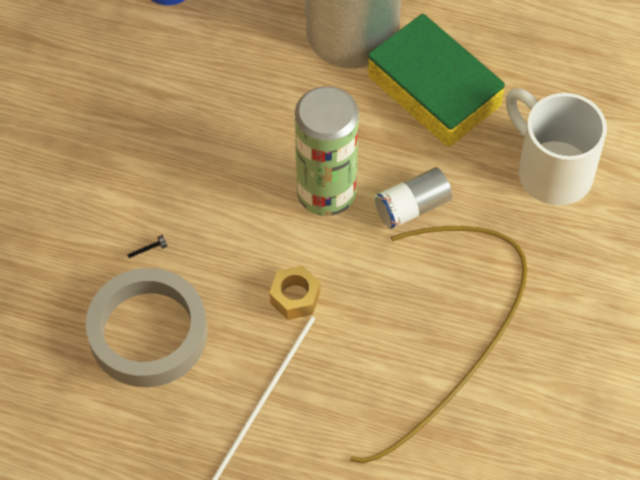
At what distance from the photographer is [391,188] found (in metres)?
1.473

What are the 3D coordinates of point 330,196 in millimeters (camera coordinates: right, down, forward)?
(9, -38, 1457)

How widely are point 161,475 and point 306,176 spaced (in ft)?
0.921

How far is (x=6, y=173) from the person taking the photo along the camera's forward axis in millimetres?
1514

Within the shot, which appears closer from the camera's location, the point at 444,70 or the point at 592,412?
the point at 592,412

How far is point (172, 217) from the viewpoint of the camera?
149.1 centimetres

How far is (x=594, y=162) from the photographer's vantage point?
4.769 ft

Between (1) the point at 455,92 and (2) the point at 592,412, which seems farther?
(1) the point at 455,92

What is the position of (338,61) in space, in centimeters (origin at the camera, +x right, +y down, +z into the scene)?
(1.7, -16.6, 156.1)

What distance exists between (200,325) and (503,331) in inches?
10.13

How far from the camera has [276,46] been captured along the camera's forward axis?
158.0 cm

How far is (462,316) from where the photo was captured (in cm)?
144.4

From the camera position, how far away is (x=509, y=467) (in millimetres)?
1378

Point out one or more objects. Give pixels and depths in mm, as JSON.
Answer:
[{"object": "mug", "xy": [559, 135], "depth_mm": 1514}]

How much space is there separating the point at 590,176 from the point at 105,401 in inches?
18.21

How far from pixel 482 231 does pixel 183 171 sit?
0.273m

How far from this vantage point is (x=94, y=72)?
61.66 inches
